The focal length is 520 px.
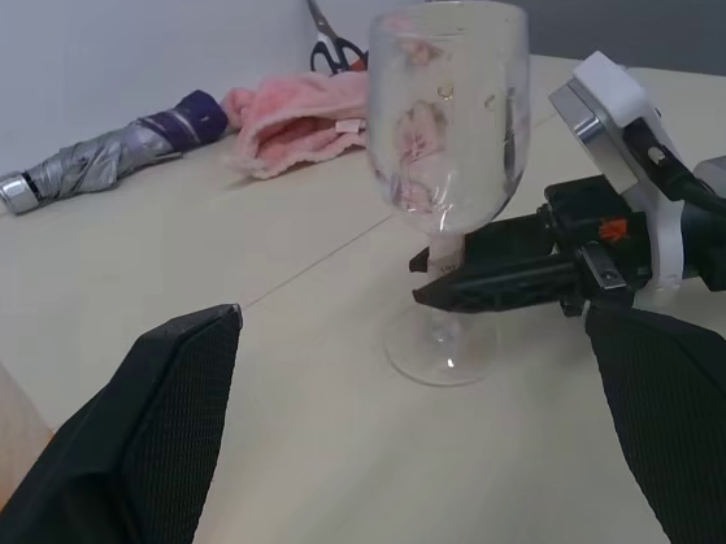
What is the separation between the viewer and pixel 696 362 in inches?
2.75

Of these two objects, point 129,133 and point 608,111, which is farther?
point 129,133

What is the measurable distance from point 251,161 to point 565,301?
342 mm

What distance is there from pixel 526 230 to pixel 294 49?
1.858ft

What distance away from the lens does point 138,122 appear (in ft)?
1.750

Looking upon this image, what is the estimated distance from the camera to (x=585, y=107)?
20.9 cm

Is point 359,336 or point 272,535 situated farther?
point 359,336

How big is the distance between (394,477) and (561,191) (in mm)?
159

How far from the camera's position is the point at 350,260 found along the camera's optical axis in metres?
0.366

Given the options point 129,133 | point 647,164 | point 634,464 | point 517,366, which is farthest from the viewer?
point 129,133

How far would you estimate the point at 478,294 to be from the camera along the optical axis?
0.743 feet

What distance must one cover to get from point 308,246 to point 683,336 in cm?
32.5

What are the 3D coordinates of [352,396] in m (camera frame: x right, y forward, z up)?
(-0.005, 0.265, -0.065)

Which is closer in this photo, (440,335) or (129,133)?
(440,335)

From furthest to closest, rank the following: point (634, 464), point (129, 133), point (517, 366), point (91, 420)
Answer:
point (129, 133), point (517, 366), point (634, 464), point (91, 420)

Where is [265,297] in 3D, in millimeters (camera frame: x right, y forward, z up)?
(-64, 341, -17)

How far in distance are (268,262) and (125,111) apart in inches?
14.05

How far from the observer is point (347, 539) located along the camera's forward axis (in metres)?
0.206

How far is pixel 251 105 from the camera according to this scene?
54.4 centimetres

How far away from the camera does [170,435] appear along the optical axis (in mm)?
68

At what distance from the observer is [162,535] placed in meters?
0.066

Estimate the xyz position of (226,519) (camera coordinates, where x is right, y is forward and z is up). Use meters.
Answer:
(-0.059, 0.219, -0.107)

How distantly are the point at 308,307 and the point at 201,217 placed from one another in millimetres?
172
